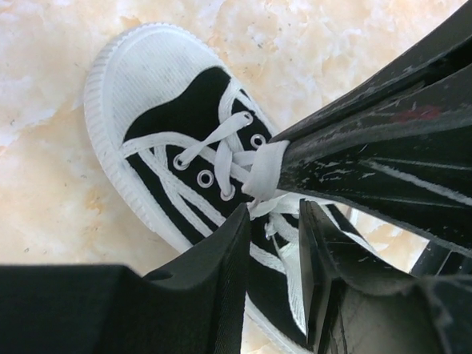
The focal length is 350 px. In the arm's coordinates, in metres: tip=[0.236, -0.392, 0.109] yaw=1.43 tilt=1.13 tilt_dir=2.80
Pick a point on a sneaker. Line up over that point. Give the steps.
Sneaker: pixel (179, 128)
Going straight down, the gripper lands at: (278, 210)
Offset right in the image ≈ -0.038 m
Offset up in the image ≈ 0.045 m
Image right, in the arm's axes = (cos(yaw), sin(yaw)) = (cos(1.43), sin(1.43)) = (0.140, 0.990)
Image up, in the arm's axes = (-sin(yaw), cos(yaw)) = (-0.990, 0.140)
Move = offset right × image right + offset up × image up = -0.038 × (0.140, 0.990) + 0.045 × (-0.990, 0.140) = (-0.050, -0.031) m
Target = tip + move = (0.236, -0.392) + (-0.050, -0.031) = (0.186, -0.423) m
Distance to move = √((-0.050)² + (-0.031)²) = 0.059 m
Lined up before the move (within 0.02 m)? 0.059 ≥ 0.02, so no
